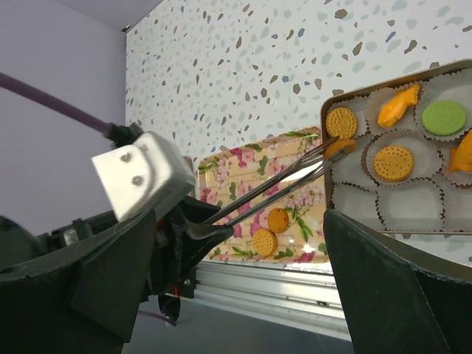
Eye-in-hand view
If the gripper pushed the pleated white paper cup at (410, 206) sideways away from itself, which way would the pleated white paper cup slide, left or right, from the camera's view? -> right
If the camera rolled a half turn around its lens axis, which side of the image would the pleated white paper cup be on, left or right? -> left
